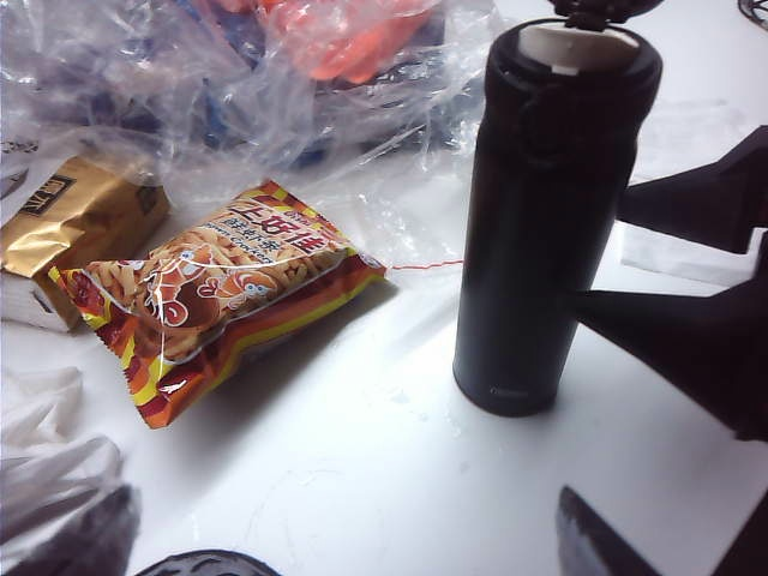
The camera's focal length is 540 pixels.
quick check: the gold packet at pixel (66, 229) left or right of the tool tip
Left
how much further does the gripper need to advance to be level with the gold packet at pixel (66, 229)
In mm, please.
265 millimeters
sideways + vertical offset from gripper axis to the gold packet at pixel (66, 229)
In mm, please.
207 millimeters left, then 60 millimeters down
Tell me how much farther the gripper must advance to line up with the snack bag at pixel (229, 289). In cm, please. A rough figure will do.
20 centimeters
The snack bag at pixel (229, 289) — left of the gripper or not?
Yes
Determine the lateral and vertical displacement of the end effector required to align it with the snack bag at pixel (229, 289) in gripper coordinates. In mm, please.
86 millimeters left, then 70 millimeters down
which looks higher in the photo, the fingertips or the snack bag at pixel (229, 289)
The snack bag at pixel (229, 289)
